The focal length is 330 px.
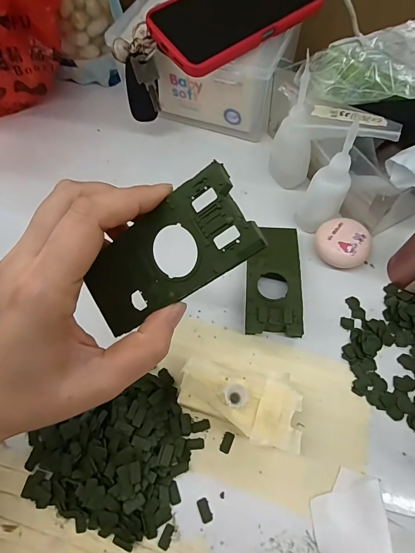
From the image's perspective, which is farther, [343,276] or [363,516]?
[343,276]

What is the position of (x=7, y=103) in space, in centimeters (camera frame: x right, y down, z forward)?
(-24.5, -21.2, 40.2)

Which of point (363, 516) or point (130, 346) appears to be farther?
point (363, 516)

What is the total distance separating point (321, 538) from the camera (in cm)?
21.7

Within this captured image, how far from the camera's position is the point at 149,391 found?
257mm

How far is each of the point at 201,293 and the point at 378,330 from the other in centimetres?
15.2

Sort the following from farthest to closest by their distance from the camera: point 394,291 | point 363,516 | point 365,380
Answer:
point 394,291, point 365,380, point 363,516

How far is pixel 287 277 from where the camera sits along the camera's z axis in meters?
0.283

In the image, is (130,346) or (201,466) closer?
(130,346)

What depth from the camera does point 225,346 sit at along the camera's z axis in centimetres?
27.9

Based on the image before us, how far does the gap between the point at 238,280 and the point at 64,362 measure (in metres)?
0.188

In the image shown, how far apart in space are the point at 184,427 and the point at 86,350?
5.10 inches

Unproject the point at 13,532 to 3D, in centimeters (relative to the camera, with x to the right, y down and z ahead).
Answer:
(-13.3, 17.6, 22.6)

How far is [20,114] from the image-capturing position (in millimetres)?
424

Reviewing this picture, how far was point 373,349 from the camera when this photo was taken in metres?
0.268

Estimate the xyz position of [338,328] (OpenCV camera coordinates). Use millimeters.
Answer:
(112, 45, 280)

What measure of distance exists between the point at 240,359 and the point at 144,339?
0.433 feet

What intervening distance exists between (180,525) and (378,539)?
12.7 cm

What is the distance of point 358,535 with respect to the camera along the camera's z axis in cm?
21.0

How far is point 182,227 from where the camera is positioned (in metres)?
0.159

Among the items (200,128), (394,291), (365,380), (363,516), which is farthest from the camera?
(200,128)

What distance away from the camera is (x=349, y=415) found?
250mm

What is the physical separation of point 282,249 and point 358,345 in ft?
0.334
